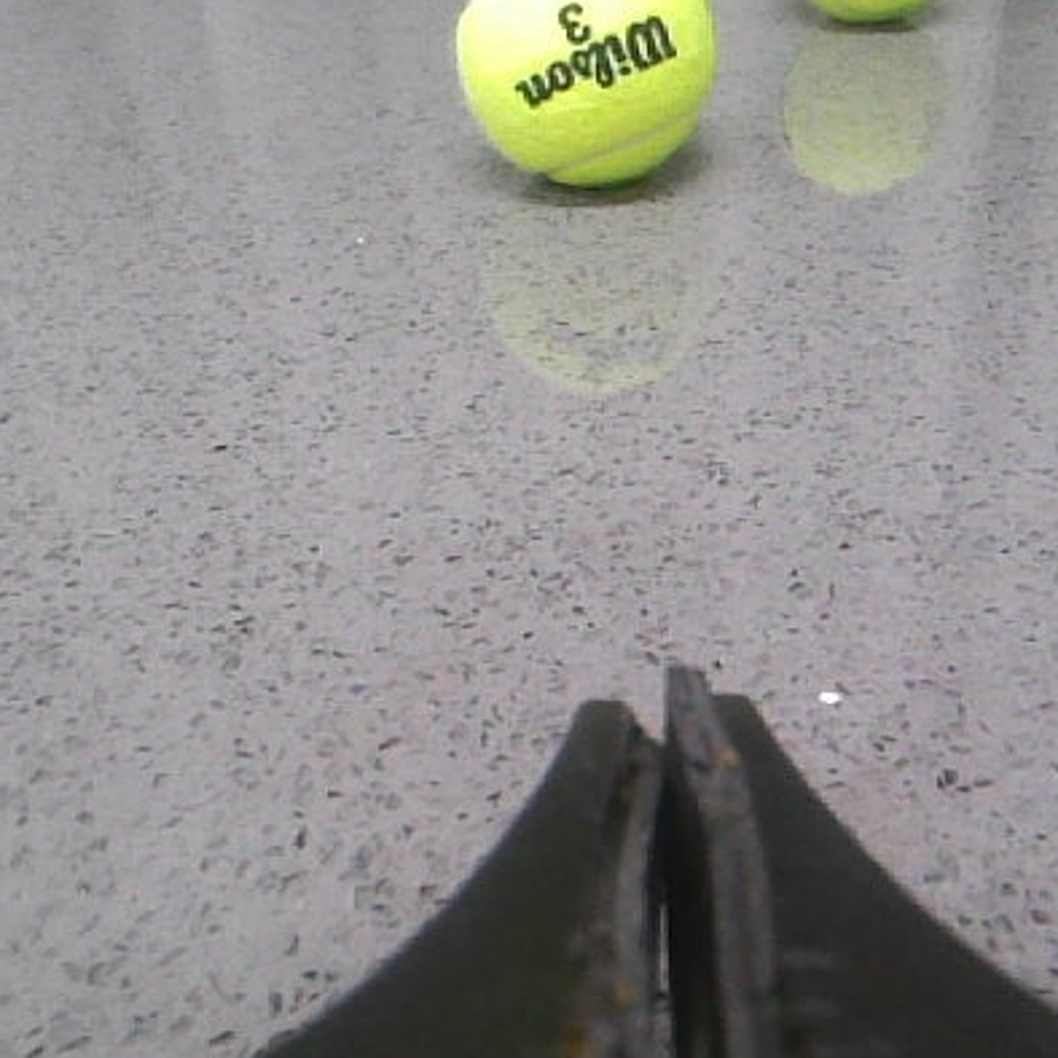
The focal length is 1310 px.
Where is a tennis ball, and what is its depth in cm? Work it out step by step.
Pixel: (586, 28)
Edge pixels: (457, 48), (712, 48)
Apparent span = 712 - 457 = 255 px
Real span: about 6.6 cm
Distance from the camera = focal length * real span / apparent span = 1310 * 6.6 / 255 = 33.9 cm
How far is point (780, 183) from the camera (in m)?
0.36
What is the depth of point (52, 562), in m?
0.23
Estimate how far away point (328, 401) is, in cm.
27.2
